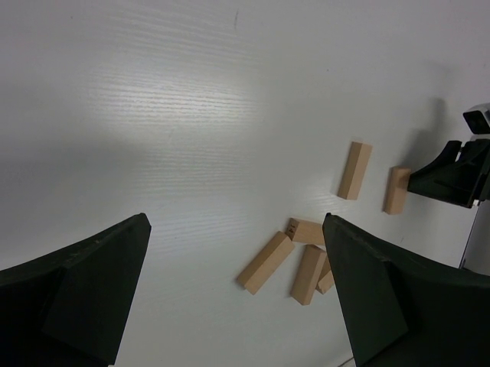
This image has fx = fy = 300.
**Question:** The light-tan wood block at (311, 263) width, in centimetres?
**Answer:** 2.9 cm

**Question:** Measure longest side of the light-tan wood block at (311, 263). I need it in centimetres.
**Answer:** 7.6 cm

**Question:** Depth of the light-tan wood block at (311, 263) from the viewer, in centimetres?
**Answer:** 38.2 cm

